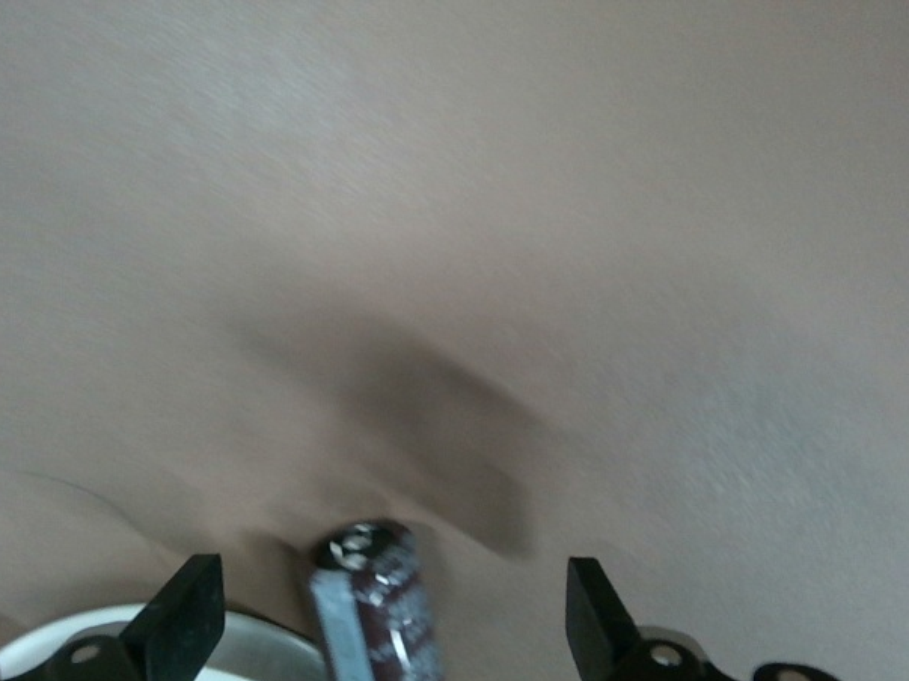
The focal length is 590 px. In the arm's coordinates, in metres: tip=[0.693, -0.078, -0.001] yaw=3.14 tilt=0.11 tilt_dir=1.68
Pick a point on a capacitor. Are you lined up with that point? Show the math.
Capacitor: at (368, 591)
Spot straight below the gripper: (394, 588)
Error right in the picture ≈ -0.005 m
Error up in the picture ≈ 0.015 m
Picture right, in the arm's axes = (cos(yaw), sin(yaw)) = (cos(3.14), sin(3.14)) = (-1.000, 0.002)
Picture up, in the arm's axes = (-sin(yaw), cos(yaw)) = (-0.002, -1.000)
Move = error right × picture right + error up × picture up = -0.005 × (-1.000, 0.002) + 0.015 × (-0.002, -1.000) = (0.005, -0.015) m
Goal = tip + move = (0.693, -0.078) + (0.005, -0.015) = (0.698, -0.093) m
Distance to move = √(0.005² + (-0.015)²) = 0.016 m
Lined up (within 0.02 m)? 0.016 < 0.02, so yes
